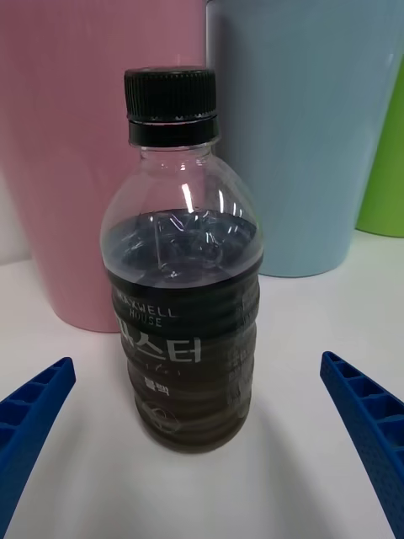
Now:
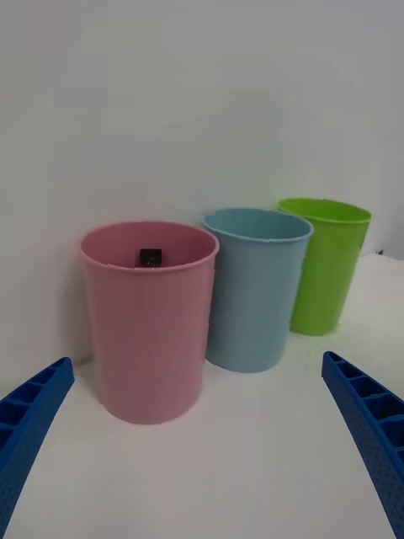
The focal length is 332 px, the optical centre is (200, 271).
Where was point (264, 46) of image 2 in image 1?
out of view
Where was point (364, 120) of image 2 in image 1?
out of view
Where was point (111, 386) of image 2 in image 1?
[39, 268]
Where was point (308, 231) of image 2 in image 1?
out of view
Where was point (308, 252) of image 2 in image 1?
out of view
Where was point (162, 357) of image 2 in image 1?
[93, 209]
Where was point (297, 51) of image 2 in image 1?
out of view
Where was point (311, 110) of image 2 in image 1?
out of view
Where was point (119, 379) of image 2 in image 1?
[42, 252]
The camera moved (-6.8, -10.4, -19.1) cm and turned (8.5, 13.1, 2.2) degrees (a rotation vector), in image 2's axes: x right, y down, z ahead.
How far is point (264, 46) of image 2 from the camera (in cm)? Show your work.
Same point in image 1: out of view, so can't triangulate
Estimated depth: about 48.3 cm
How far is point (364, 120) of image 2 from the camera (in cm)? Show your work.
Same point in image 1: out of view, so can't triangulate
Estimated depth: about 68.8 cm
